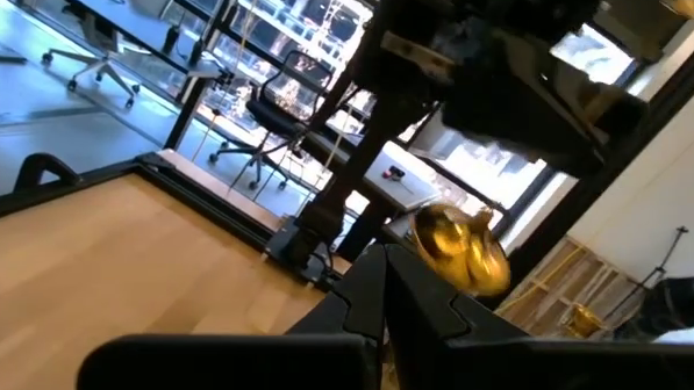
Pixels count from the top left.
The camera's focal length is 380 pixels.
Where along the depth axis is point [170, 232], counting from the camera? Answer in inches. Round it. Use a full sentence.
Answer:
The distance between the camera and point [170, 232] comes out to 26 inches.
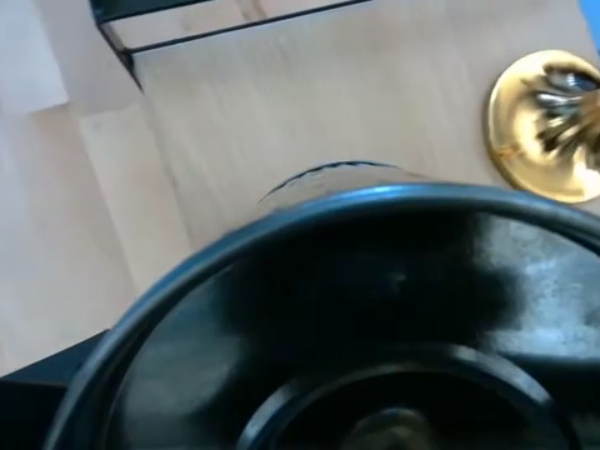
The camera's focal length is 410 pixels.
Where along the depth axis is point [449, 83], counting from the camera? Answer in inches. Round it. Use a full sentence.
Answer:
The distance between the camera and point [449, 83] comes out to 7 inches.
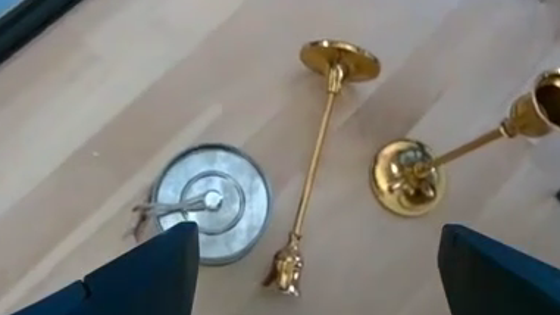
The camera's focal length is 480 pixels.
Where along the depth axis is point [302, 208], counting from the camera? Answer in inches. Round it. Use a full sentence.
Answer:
The distance between the camera and point [302, 208] comes out to 15 inches.
